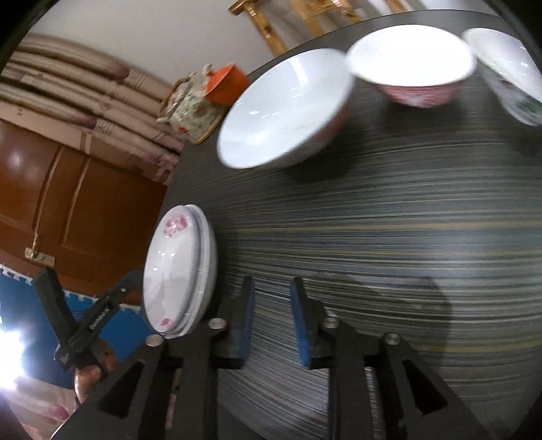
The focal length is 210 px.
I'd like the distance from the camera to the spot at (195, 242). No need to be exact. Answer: About 20 cm.
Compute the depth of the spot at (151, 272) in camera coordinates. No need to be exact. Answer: The depth is 29 cm.
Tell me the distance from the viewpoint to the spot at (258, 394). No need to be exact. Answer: It's about 15 cm away.
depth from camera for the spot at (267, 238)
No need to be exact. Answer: It's roughly 20 cm from the lens.
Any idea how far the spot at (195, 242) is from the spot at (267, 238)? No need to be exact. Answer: That's roughly 7 cm.
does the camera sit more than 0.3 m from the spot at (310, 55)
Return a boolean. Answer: false
